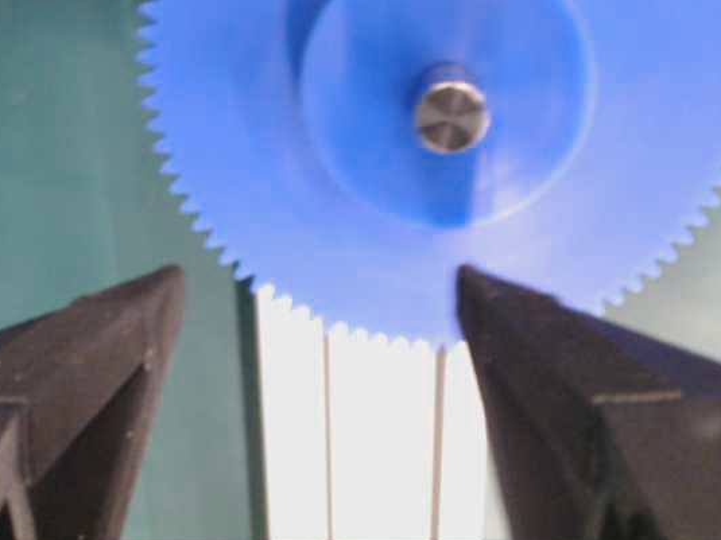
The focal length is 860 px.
The front-to-back separation from the thin grey metal shaft @ [453, 115] back to the spot at [28, 31] is 4.2 in.
The camera sees the spot at [95, 251] at a depth of 10.9 in.
Between the spot at [42, 111] and the spot at [483, 109], the object deeper in the scene is the spot at [42, 111].
Between the spot at [72, 245] and the spot at [260, 34], the one more in the foreground is the spot at [260, 34].
